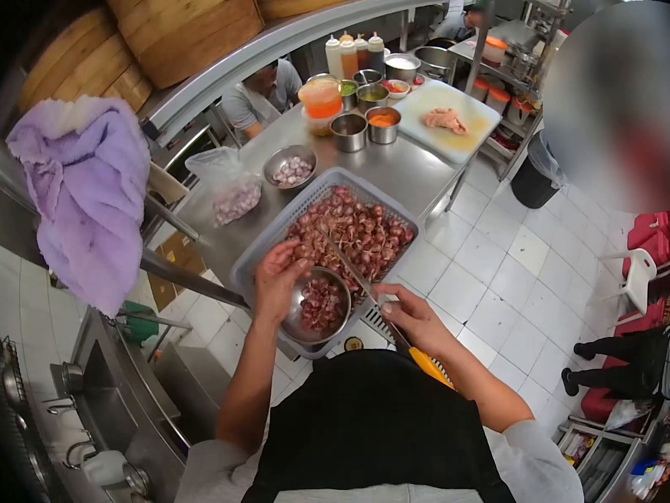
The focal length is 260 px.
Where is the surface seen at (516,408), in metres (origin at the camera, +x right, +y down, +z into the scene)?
(0.301, 0.263, 0.289)

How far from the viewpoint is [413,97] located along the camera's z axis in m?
0.85

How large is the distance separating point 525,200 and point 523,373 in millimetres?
1167

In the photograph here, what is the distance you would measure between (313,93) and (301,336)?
2.360 ft

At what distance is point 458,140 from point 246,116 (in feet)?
2.98

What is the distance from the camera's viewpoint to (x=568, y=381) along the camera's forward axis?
0.92 meters

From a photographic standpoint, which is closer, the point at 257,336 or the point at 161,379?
the point at 257,336

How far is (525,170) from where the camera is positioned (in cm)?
132.9

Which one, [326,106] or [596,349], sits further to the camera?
[596,349]

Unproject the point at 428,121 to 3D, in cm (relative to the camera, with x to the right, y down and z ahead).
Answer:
(31.0, -45.3, 75.9)

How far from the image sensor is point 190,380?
3.336 feet

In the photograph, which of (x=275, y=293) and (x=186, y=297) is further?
(x=186, y=297)

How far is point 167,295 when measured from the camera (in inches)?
63.63

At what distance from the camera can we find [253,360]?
1.291 feet

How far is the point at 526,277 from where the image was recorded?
1.29 meters

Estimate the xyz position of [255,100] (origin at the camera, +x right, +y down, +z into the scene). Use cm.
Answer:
(-38.2, -70.1, 100.6)

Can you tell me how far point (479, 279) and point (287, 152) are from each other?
1294mm

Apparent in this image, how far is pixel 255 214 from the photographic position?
786mm

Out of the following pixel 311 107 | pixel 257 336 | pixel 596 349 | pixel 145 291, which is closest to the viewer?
pixel 257 336

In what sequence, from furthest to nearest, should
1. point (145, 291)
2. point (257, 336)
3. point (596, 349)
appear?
point (145, 291), point (596, 349), point (257, 336)

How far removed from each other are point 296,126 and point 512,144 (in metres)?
1.39

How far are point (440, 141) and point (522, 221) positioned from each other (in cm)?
114.5

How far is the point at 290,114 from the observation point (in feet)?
2.94
